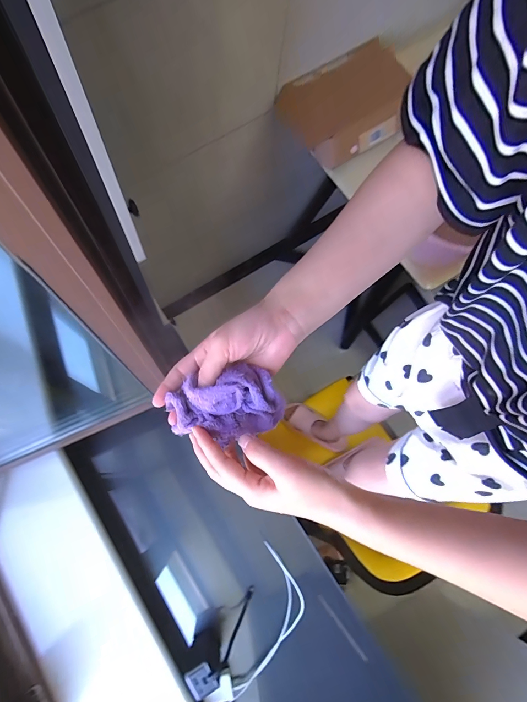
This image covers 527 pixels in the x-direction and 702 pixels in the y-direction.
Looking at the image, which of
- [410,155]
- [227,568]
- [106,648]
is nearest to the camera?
[410,155]

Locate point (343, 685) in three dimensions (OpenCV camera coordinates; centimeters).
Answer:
(29.4, 122.9, 104.1)

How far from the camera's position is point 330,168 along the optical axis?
47.19 inches

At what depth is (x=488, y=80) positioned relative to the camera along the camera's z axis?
0.888 feet

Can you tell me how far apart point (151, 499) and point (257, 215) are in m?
1.721

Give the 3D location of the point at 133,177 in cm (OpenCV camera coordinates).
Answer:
(-53.3, -66.2, 136.7)

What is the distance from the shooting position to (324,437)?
1188 millimetres

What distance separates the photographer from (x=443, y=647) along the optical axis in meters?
1.144

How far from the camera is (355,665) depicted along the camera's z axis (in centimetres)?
111.2

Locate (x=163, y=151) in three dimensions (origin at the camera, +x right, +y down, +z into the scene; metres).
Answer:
(-0.404, -0.739, 1.357)

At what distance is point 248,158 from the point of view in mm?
1623

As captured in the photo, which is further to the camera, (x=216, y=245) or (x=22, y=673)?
(x=216, y=245)

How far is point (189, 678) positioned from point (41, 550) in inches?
24.21

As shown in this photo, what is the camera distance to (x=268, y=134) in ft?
5.146

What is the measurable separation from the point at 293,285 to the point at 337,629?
1.597 metres

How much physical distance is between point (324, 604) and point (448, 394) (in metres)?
1.399

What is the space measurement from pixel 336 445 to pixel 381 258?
0.980m

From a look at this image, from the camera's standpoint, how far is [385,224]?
335mm

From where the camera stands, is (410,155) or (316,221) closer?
(410,155)

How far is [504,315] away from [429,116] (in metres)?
0.187

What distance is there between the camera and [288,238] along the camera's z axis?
1991 mm

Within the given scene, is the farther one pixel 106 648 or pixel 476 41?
pixel 106 648

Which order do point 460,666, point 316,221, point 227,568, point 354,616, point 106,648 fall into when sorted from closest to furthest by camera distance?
1. point 106,648
2. point 460,666
3. point 354,616
4. point 227,568
5. point 316,221
